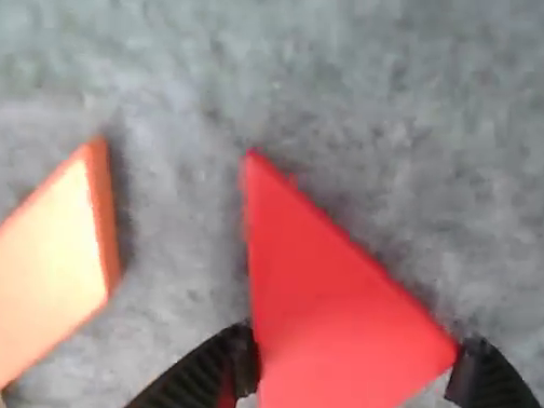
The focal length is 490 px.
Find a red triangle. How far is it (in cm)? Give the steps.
Position in the image: (349, 344)
Endpoints: (253, 323), (425, 311)
Size in pixels = sqrt((425 - 253)^2 + (323 - 311)^2) = 172 px
Physical size ≈ 4.0 cm
Distance = focal length * physical size / size in pixels = 490 * 4.0 / 172 = 11.4 cm
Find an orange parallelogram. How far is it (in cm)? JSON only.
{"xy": [44, 272], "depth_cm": 10.3}
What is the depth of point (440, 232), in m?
0.106
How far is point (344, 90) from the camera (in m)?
0.092
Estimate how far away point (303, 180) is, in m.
0.101
